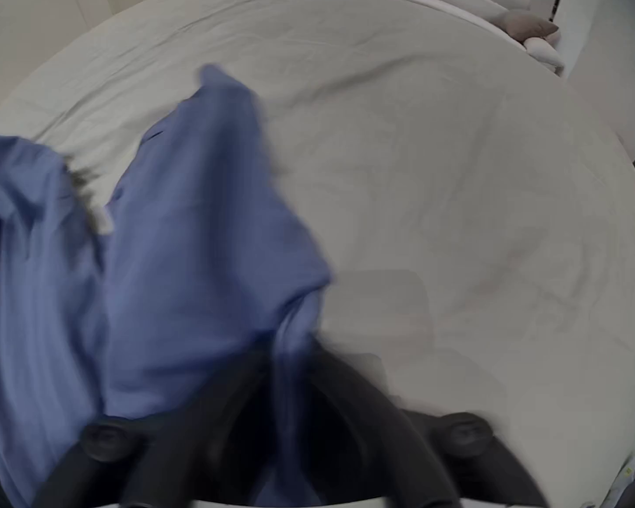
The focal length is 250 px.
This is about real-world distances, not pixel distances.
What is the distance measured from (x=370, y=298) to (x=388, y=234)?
36 mm

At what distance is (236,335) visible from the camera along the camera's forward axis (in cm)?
8.5

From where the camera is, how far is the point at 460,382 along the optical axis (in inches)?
4.44

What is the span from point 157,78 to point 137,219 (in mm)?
213

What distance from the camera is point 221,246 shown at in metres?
0.097

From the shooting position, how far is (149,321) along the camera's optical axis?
0.265 ft

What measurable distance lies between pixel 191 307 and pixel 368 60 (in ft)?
0.888

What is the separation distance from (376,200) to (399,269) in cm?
4.1

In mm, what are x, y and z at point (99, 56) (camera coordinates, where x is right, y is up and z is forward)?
(-402, 370, 237)

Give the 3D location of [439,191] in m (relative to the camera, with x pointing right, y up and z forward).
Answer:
(0.080, 0.038, 0.147)

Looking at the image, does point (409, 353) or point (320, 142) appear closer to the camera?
point (409, 353)

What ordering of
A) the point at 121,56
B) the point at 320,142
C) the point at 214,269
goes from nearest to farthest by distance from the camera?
the point at 214,269 → the point at 320,142 → the point at 121,56

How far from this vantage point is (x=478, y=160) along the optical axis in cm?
16.1

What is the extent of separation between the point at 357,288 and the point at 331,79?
0.179 meters

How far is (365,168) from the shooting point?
0.148m

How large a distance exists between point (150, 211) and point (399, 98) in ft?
0.676

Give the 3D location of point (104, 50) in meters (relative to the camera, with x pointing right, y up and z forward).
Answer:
(-0.413, 0.401, 0.249)

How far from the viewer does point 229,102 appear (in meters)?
0.123

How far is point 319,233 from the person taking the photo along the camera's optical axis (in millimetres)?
131

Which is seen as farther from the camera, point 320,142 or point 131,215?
point 320,142

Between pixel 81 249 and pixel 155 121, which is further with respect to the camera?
pixel 155 121

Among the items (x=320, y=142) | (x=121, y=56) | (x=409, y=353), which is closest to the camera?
(x=409, y=353)

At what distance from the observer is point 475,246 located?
0.136 meters
